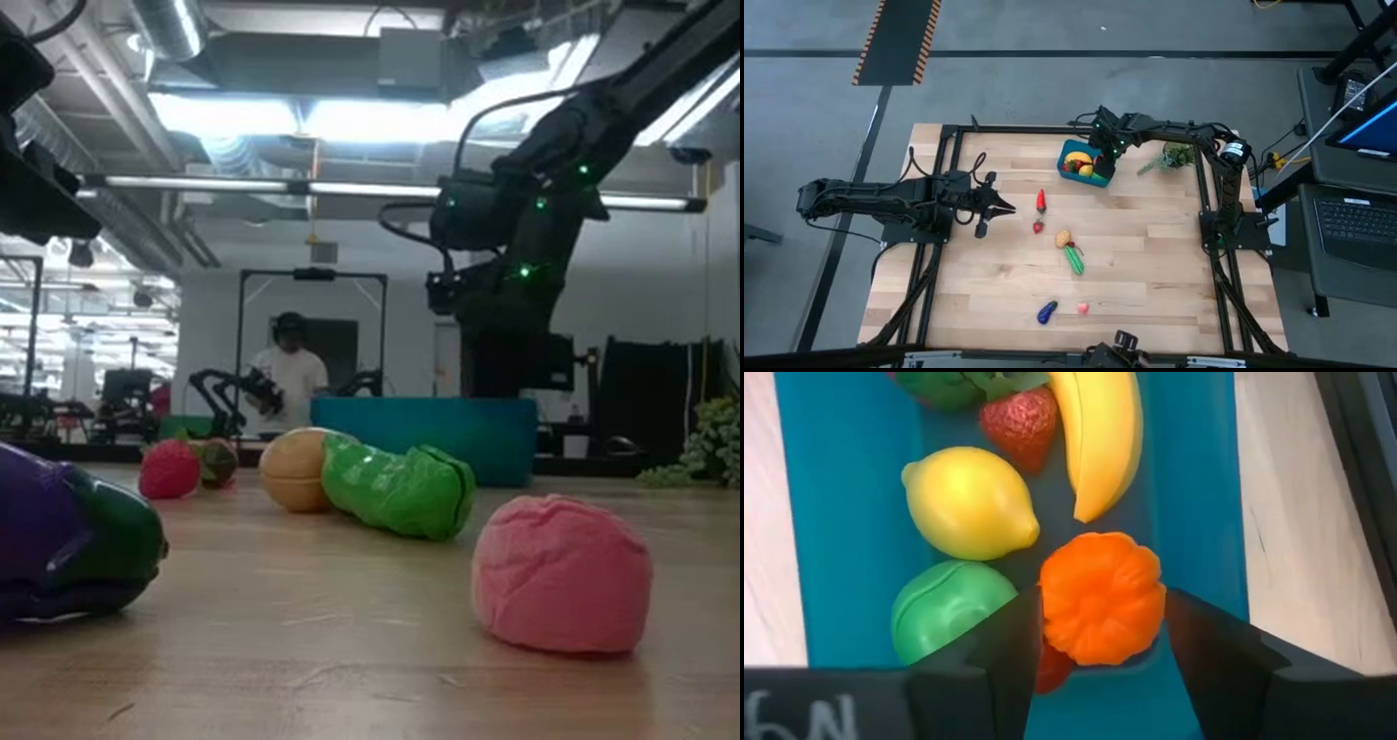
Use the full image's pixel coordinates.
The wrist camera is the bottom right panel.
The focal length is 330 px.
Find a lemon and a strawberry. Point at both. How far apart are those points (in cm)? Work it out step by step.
Lemon: at (969, 503), depth ≈ 11.7 cm
Strawberry: at (1021, 424), depth ≈ 12.9 cm
Offset in the image plane ≈ 3.7 cm
Depth offset = 12.9 - 11.7 = 1.2 cm
Total distance = sqrt(offset in the image plane^2 + depth offset^2) = sqrt(3.7^2 + 1.2^2) = 3.9 cm
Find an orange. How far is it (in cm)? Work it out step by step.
Location: (1101, 577)
Opposite edges: (1099, 533), (1105, 665)
Size in the image = sqrt((1105 - 1099)^2 + (665 - 533)^2) = 132 px
True size ≈ 5.0 cm
Distance from the camera = focal length * true size / size in the image = 330 * 5.0 / 132 = 12.5 cm
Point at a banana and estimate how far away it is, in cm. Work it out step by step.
Location: (1106, 433)
Opposite edges: (1065, 448), (1143, 432)
Size in the image = sqrt((1143 - 1065)^2 + (448 - 432)^2) = 80 px
True size ≈ 3.1 cm
Distance from the camera = focal length * true size / size in the image = 330 * 3.1 / 80 = 12.8 cm
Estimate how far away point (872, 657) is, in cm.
11.8
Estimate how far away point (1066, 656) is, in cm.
13.5
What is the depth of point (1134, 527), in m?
0.154
